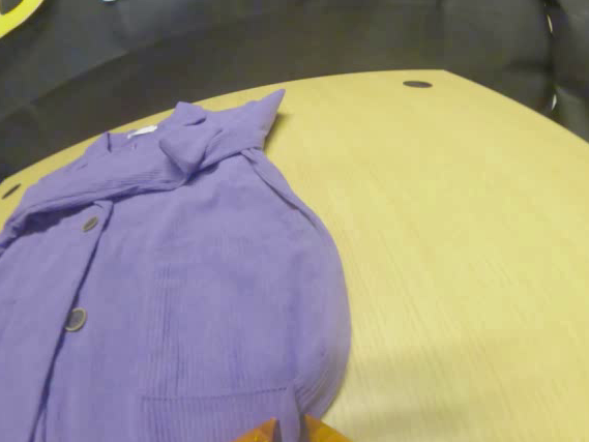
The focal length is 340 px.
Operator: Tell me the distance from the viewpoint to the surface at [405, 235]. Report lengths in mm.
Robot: Roughly 219 mm from the viewpoint.
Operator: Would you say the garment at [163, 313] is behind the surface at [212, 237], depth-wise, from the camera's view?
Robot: No
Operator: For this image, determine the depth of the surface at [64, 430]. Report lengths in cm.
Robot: 12.0 cm from the camera.
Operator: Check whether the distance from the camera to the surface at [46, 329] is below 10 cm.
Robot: No
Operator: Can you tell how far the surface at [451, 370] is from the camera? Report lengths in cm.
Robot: Its depth is about 13.5 cm.
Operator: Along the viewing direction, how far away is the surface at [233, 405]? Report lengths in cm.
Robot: Maybe 13.3 cm.
